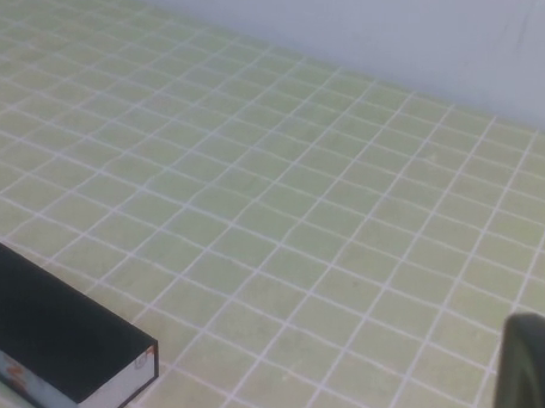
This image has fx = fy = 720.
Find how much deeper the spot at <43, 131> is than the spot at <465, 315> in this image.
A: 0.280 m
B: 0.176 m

B

